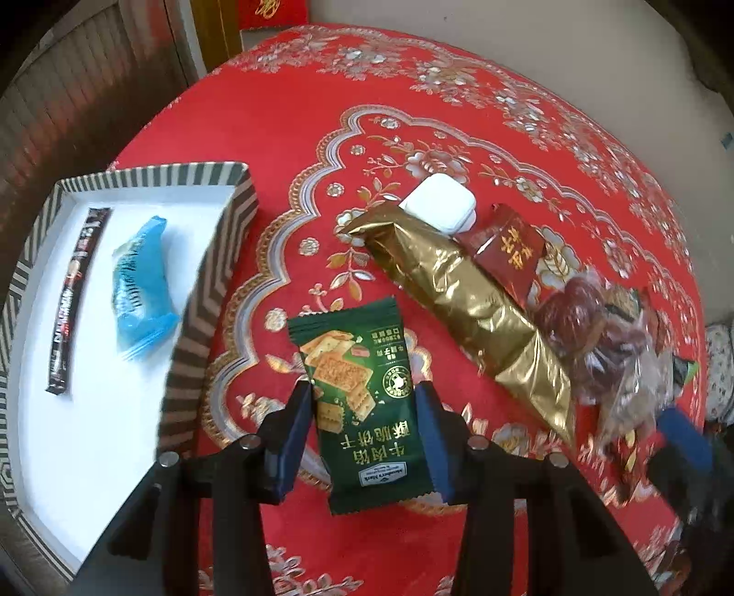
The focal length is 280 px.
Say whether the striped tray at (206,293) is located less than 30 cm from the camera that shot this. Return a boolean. true
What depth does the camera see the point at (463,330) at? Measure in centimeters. approx. 13 cm
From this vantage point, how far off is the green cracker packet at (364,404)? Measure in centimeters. approx. 12 cm
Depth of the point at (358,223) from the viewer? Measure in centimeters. approx. 13 cm
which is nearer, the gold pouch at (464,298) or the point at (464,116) the gold pouch at (464,298)
